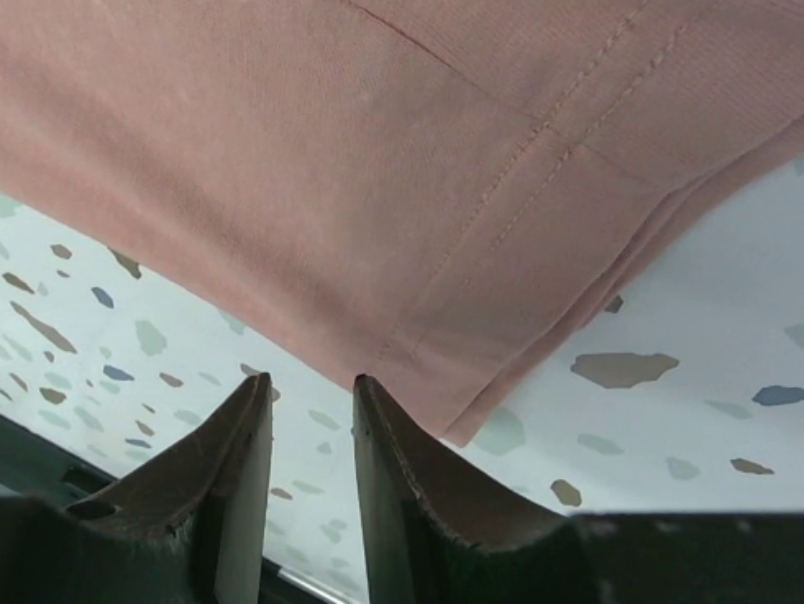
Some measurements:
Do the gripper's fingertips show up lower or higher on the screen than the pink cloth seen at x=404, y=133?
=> lower
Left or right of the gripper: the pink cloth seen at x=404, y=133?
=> right
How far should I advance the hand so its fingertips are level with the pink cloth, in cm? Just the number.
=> 2.1
